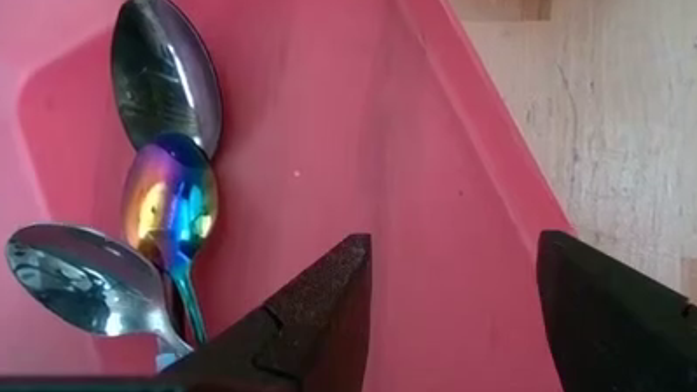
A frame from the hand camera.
how far away is the pink bin at column 346, row 98 from the camera in this shot
Answer in cm. No need to be exact. About 21 cm.
Can you tell how far pixel column 282, row 129 is from the camera, in cm? No need to be exact. That's 22 cm.
What is the depth value of pixel column 131, row 218, in cm? No need to be exact. Roughly 21 cm.
Compared with pixel column 628, row 332, is pixel column 53, row 16 closer to the camera? Write 1 for yes and 0 for no. 0
How far away does pixel column 146, row 142 sit from the point where this was shot, in cm? No need to be exact. About 22 cm.
